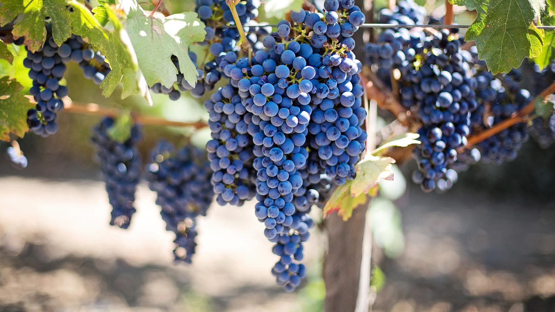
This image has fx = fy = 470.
How wide is the blue grape cluster located at <438, 102> from the gripper's point of view in millimeters? Leave out the unit.
81

So how long's the blue grape cluster located at <438, 102> in millimeters? Leave out the unit.
172

quick check: the bunch of purple grapes located at <181, 192> or the blue grape cluster located at <438, 102> closer to cam?
blue grape cluster

What's the distance from my viewpoint to the green grape leaf located at <343, 201> in millimeters? Leave out the unit.
484

From the image, estimate how long the bunch of purple grapes located at <181, 192> really is. Give it in millimeters. Leave out the unit.
165

